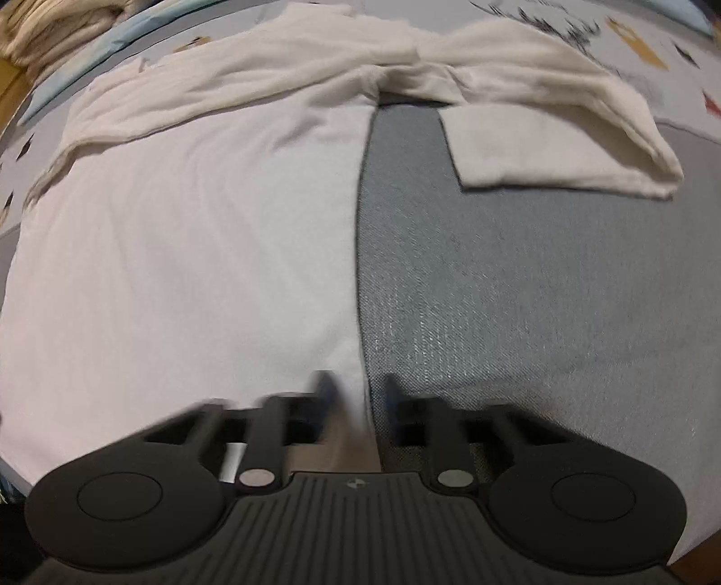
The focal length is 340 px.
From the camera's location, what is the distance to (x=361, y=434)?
13.5cm

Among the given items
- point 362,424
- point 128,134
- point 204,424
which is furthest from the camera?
point 128,134

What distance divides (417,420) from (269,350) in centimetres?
9.3

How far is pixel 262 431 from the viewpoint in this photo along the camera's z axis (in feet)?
0.25

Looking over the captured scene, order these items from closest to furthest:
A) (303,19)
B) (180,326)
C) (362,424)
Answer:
(362,424), (180,326), (303,19)

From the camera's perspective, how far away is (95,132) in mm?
260

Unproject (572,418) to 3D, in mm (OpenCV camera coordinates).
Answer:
(113, 62, 143)

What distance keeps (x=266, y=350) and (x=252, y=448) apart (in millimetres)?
96

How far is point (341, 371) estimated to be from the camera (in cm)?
14.8

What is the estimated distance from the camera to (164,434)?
0.07 meters

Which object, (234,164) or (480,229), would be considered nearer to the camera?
(480,229)

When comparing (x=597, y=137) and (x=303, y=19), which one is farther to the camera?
(x=303, y=19)

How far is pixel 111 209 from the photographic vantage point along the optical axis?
224mm

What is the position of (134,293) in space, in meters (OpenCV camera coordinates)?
(-0.151, -0.006, 0.193)

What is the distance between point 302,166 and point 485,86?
161 mm

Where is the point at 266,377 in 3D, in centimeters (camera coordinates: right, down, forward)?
(-4.3, 3.6, 15.1)

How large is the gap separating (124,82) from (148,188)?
308 millimetres

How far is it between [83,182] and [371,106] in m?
0.30

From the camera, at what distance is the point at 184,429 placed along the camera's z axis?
0.08m

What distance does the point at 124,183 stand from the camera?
23.0 cm

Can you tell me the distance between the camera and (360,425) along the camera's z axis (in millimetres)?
137

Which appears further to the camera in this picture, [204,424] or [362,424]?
[362,424]

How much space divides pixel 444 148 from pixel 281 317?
0.15m
